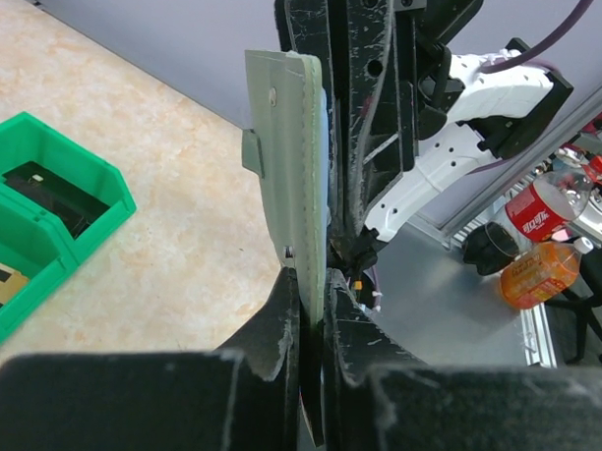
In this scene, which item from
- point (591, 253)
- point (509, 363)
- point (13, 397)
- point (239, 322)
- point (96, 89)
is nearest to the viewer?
point (13, 397)

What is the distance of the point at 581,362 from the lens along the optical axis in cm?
237.1

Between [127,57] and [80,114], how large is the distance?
275 mm

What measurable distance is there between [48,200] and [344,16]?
19.82 inches

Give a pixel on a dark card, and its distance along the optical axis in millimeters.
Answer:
[52, 189], 574 millimeters

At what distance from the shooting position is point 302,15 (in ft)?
0.683

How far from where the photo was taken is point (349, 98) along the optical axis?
20.1 cm

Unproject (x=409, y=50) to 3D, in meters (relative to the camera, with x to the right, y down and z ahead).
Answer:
(0.061, -0.098, 0.235)

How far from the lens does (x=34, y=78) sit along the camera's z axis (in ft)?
2.304

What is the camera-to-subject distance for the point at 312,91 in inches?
3.89

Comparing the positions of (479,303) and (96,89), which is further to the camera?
(479,303)

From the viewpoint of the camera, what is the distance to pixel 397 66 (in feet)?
0.768

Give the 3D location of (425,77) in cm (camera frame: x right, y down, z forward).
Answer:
(10.0, -11.9, 33.5)

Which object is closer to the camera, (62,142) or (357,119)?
(357,119)

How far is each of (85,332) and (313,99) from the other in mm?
504

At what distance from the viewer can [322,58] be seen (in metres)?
0.209

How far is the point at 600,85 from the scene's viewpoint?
711 millimetres
